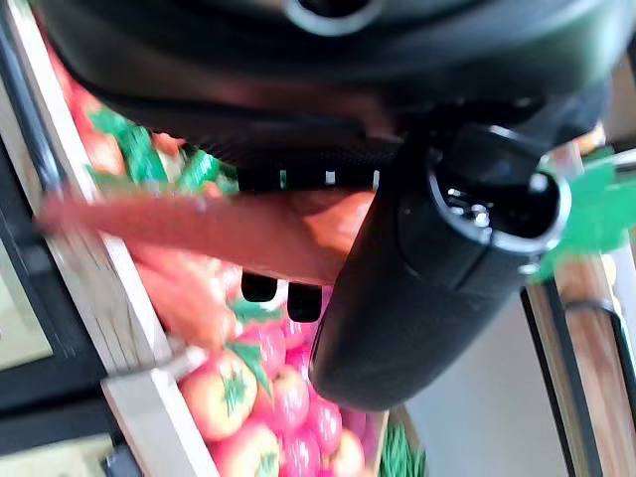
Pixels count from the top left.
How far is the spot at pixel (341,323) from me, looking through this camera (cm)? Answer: 7.6 centimetres.
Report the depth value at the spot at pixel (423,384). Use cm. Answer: 7.8 centimetres.
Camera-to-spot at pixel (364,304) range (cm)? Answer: 6.8 centimetres.
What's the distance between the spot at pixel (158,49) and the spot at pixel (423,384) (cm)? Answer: 8.7 centimetres.
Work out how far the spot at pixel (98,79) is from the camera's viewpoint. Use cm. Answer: 4.9 centimetres.
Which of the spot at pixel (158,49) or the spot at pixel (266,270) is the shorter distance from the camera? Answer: The spot at pixel (158,49).
